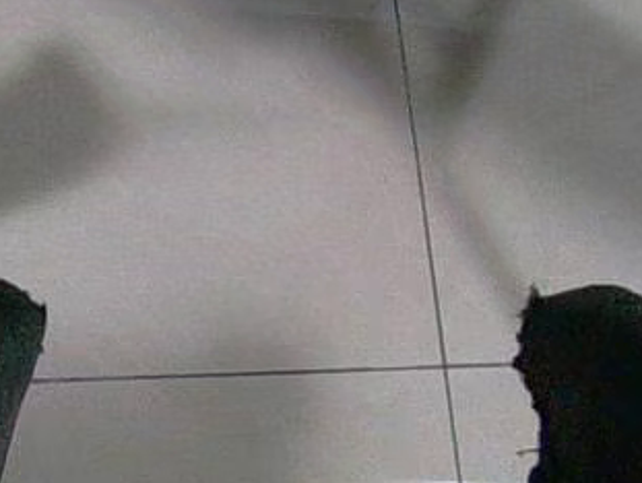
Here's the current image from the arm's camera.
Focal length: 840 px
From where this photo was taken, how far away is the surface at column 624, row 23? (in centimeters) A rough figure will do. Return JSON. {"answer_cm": 96}
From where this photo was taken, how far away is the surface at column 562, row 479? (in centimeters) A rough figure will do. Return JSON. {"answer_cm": 9}
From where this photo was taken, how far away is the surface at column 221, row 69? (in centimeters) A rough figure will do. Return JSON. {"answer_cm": 76}
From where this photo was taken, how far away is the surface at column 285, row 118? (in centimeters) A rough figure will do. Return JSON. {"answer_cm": 77}
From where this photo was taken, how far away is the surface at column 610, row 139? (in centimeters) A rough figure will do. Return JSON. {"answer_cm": 91}
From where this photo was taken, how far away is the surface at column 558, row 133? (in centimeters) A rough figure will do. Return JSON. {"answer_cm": 89}
